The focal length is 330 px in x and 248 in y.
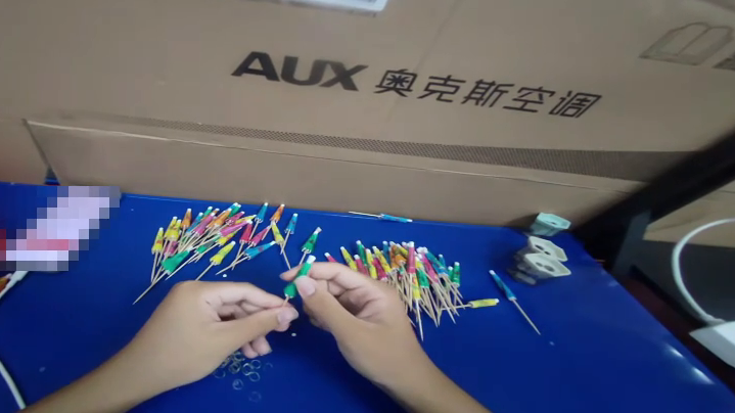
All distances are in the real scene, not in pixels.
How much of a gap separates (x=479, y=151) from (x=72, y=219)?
0.531 metres

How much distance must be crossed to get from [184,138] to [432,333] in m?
0.400

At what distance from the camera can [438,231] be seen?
566 millimetres

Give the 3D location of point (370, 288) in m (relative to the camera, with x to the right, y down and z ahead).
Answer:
(-0.001, 0.086, 0.291)

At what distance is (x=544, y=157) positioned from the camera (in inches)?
19.65

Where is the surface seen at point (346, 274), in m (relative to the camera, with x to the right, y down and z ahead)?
(-0.020, 0.074, 0.292)

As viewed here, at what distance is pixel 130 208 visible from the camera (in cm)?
39.4

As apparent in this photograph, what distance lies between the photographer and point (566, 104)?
0.424m

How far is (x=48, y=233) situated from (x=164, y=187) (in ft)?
0.522

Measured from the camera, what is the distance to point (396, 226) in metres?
0.545

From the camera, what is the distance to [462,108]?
393mm

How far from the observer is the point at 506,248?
1.936 feet

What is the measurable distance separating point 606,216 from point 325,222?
440 mm

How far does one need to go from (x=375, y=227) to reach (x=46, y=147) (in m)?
0.477

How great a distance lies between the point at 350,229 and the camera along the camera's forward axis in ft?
1.642

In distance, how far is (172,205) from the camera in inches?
16.51

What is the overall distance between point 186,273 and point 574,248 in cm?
58.8

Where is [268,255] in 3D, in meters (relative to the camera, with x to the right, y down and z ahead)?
(-0.124, 0.084, 0.411)
